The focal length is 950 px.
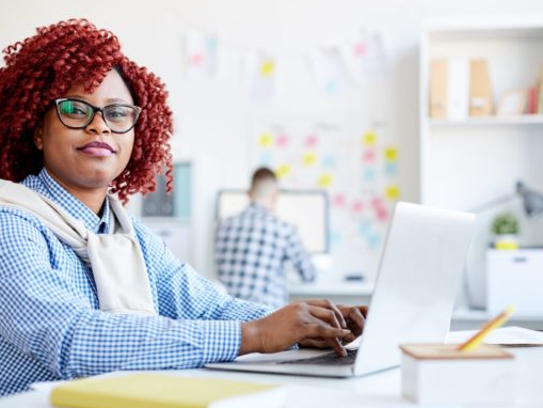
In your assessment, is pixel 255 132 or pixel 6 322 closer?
pixel 6 322

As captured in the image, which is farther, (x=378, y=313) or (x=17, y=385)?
(x=17, y=385)

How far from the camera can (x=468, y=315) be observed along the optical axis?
15.1ft

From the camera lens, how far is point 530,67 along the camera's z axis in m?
4.90

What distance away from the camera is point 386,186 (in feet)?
16.8

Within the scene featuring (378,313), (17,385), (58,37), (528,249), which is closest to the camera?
(378,313)

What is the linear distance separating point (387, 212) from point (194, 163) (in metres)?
1.10

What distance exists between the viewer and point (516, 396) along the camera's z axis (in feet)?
3.87

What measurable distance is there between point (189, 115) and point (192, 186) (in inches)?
16.3

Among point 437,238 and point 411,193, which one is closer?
point 437,238

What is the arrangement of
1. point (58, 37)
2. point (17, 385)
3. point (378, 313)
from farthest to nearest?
point (58, 37)
point (17, 385)
point (378, 313)

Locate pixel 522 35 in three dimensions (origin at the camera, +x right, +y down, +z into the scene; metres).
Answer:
(1.29, -0.86, 4.85)

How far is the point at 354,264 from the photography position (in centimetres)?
517

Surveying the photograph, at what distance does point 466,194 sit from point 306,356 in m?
3.57

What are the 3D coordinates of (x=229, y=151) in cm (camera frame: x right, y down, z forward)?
(-23, -30, 534)

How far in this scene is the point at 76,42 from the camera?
1846 millimetres

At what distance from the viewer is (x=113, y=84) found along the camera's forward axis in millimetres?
1823

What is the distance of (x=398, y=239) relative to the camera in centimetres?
129

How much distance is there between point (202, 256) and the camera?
5270 millimetres

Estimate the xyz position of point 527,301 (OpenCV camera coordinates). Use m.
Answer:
(1.24, 0.47, 4.59)

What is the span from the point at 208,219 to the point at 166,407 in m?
4.29

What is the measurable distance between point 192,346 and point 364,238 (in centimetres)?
377

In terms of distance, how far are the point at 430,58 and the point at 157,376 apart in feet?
13.1
